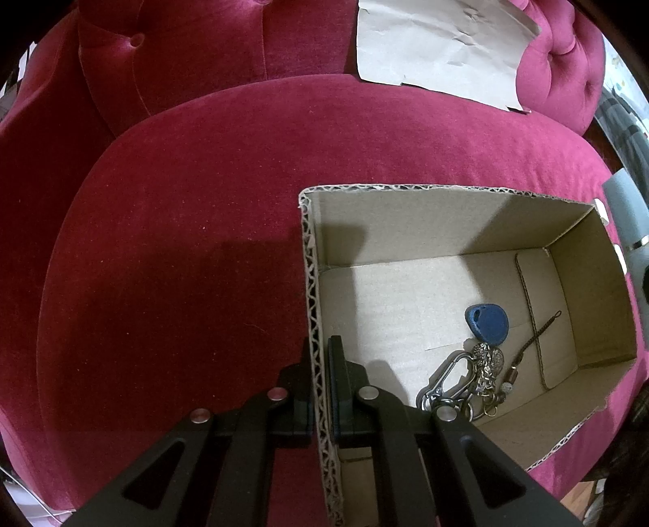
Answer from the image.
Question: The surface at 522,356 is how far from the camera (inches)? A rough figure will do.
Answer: The surface at 522,356 sits about 5in away.

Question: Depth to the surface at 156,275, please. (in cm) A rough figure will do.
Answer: Close to 14cm.

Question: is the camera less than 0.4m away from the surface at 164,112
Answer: yep

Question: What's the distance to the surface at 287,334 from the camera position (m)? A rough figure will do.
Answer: The camera is 0.13m from the surface at 287,334.

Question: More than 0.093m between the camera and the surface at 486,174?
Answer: yep

